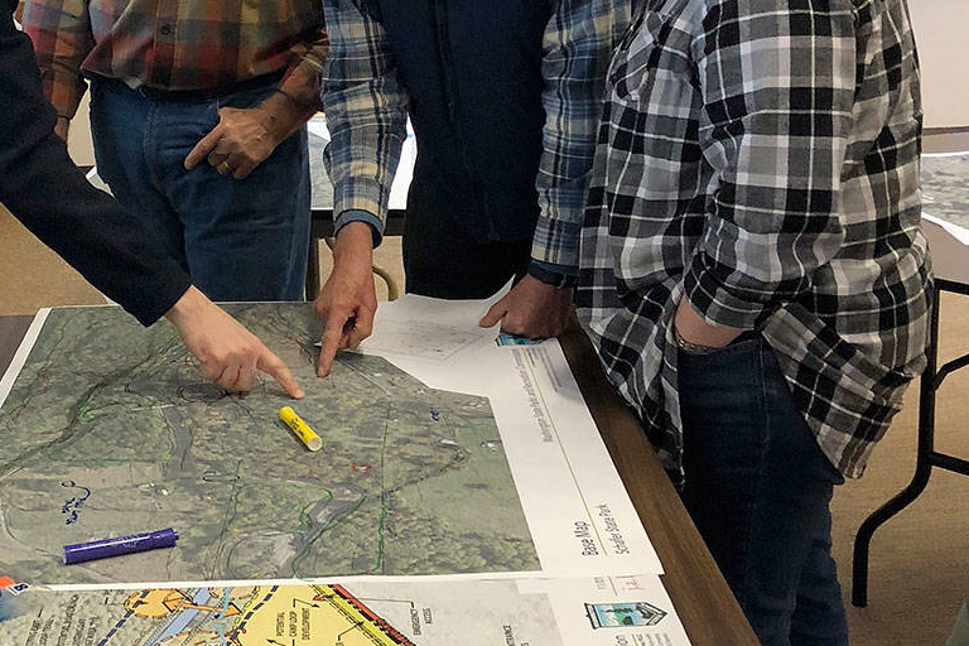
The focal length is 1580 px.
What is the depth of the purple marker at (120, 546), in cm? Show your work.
Opposite edges: (62, 556), (177, 536)
Physical size parallel to the image plane ~ 10.1 cm
Size in pixels = sqrt((177 - 62)**2 + (556 - 536)**2) = 117 px
Depth = focal length * physical size / size in pixels = 1580 * 10.1 / 117 = 136.4 cm
